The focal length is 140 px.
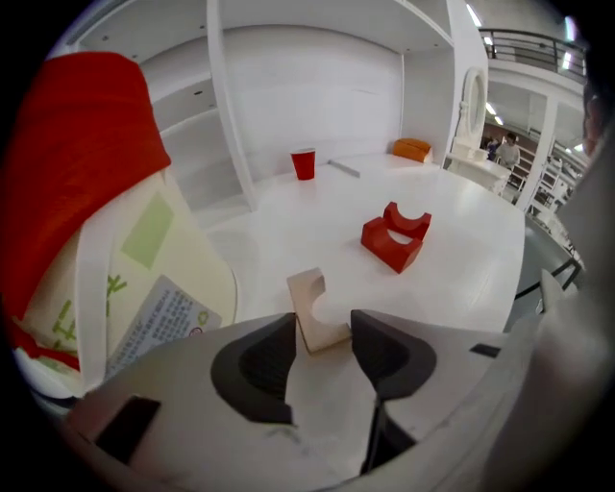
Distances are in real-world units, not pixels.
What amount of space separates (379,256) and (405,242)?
0.158ft

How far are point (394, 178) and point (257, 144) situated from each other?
395 millimetres

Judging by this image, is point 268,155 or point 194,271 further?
point 268,155

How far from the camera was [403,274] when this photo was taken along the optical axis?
0.435 feet

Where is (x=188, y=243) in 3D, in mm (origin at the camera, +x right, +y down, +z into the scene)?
(-81, -1, 77)

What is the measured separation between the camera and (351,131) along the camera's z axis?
43.2 centimetres

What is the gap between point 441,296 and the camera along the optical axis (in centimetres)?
10.8

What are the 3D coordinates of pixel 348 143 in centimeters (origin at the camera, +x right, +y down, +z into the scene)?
(12.4, -37.1, 45.9)

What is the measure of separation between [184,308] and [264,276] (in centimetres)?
8.6

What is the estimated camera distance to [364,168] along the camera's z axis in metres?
0.352

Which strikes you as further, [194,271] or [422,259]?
[422,259]

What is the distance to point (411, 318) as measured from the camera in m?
0.100

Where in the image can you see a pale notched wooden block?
[307, 306]

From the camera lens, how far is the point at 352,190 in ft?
0.926

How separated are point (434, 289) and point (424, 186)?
28.8 centimetres

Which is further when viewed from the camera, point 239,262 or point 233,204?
point 233,204

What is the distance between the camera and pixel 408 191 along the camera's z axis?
266 mm

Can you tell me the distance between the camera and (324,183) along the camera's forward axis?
12.82 inches
